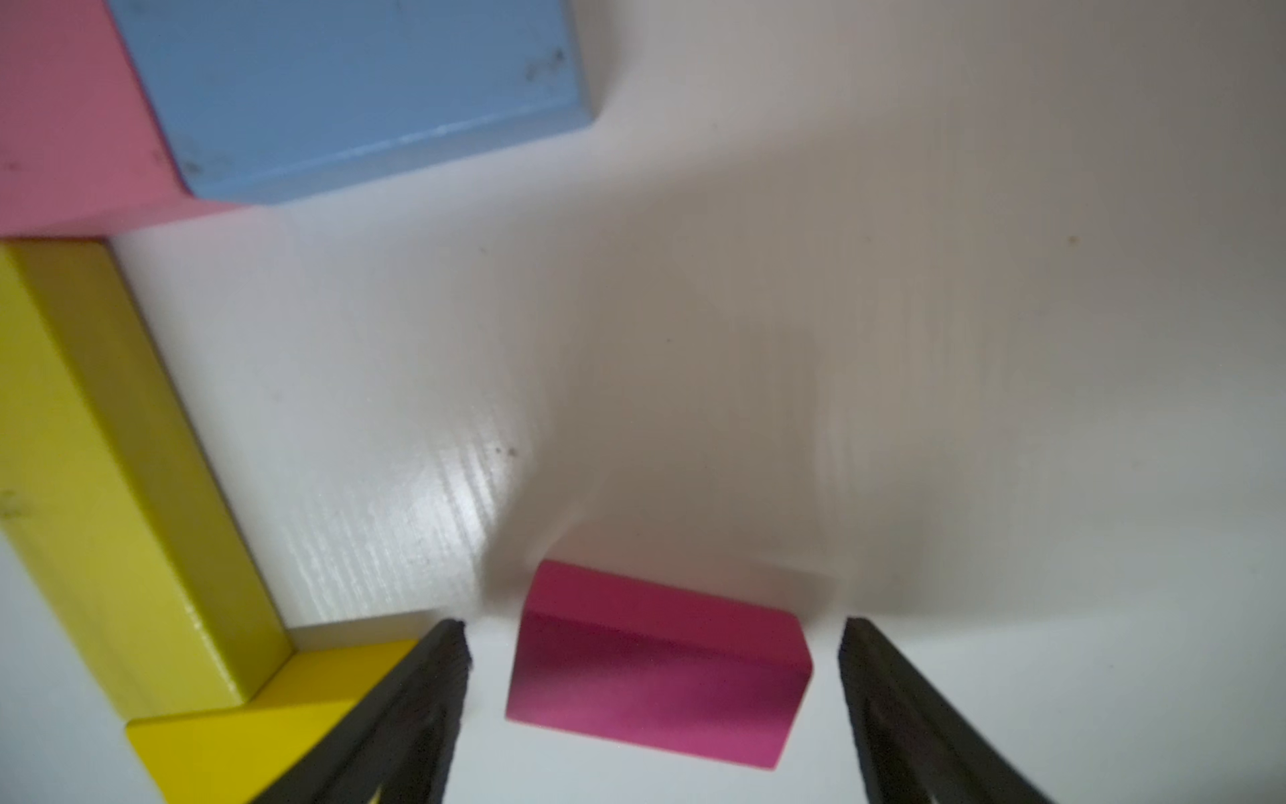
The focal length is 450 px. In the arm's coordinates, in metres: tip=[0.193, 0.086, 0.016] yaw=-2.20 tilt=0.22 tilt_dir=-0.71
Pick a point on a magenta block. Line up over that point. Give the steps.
Magenta block: pixel (658, 669)
Spot straight below the gripper: (649, 655)
Offset right in the image ≈ 0.002 m
Offset up in the image ≈ 0.000 m
Image right, in the arm's axes = (cos(yaw), sin(yaw)) = (cos(-2.20), sin(-2.20)) = (-0.589, -0.808)
Image up, in the arm's axes = (-sin(yaw), cos(yaw)) = (0.808, -0.589)
Move = offset right * image right + offset up * image up = 0.002 * (-0.589, -0.808) + 0.000 * (0.808, -0.589) = (-0.001, -0.002) m
Goal = tip + move = (0.193, 0.086) + (-0.001, -0.002) = (0.192, 0.084) m
Length of the move = sqrt((-0.001)^2 + (-0.002)^2) = 0.002 m
Lined up already (within 0.02 m)? 0.002 < 0.02, so yes
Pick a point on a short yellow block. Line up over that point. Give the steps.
Short yellow block: pixel (244, 738)
Spot straight below the gripper: (649, 655)
Offset right in the image ≈ -0.088 m
Offset up in the image ≈ -0.018 m
Image right, in the arm's axes = (cos(yaw), sin(yaw)) = (cos(-2.20), sin(-2.20)) = (-0.589, -0.808)
Image up, in the arm's axes = (-sin(yaw), cos(yaw)) = (0.808, -0.589)
Move = offset right * image right + offset up * image up = -0.088 * (-0.589, -0.808) + (-0.018) * (0.808, -0.589) = (0.037, 0.082) m
Goal = tip + move = (0.193, 0.086) + (0.037, 0.082) = (0.230, 0.168) m
Length of the move = sqrt(0.037^2 + 0.082^2) = 0.090 m
Lined up already (within 0.02 m)? 0.090 >= 0.02, so no
